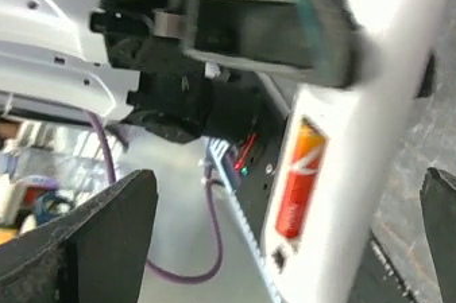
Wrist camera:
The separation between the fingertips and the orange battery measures 2 centimeters.
